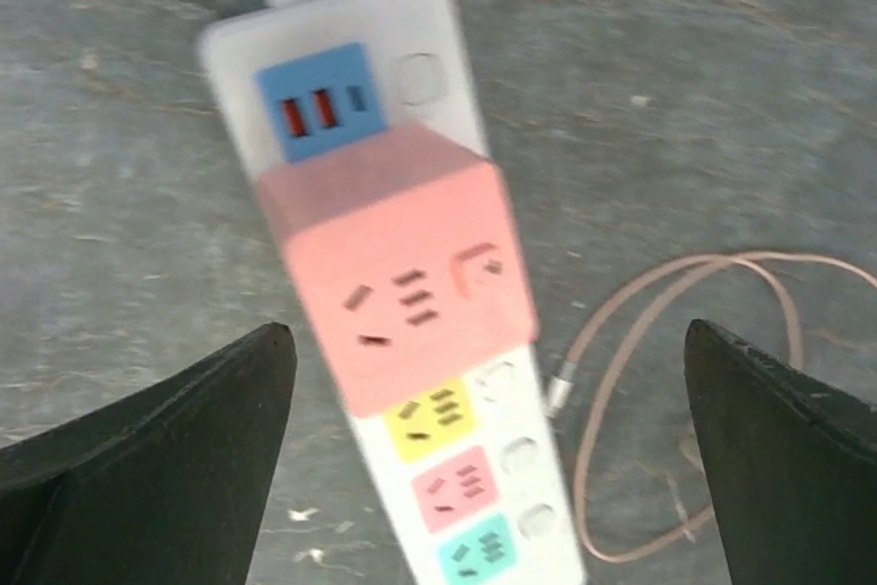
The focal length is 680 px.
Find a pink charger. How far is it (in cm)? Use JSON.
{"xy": [388, 213], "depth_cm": 16.9}
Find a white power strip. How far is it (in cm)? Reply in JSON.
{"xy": [338, 71], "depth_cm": 20.9}
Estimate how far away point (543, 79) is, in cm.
27.5
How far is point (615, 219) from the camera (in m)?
0.315
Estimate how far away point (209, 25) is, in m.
0.200
